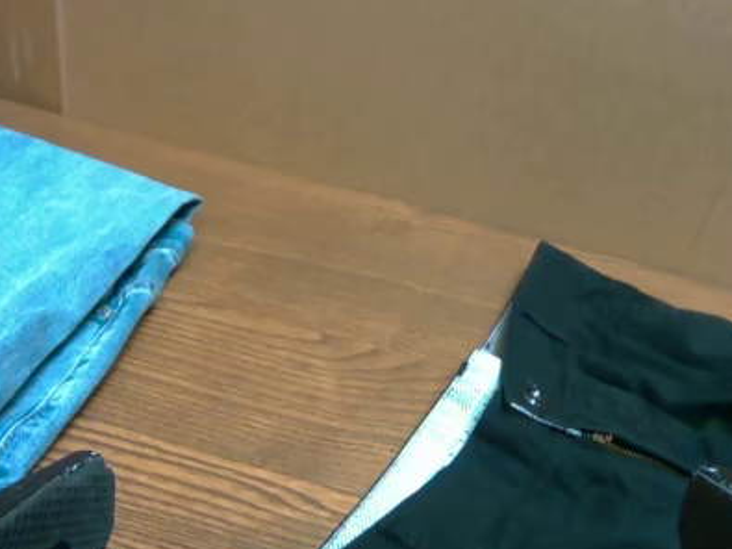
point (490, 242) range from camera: 58.0 cm
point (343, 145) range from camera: 61.3 cm
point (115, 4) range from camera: 59.1 cm
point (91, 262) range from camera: 36.2 cm
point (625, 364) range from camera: 39.3 cm
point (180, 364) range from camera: 35.8 cm
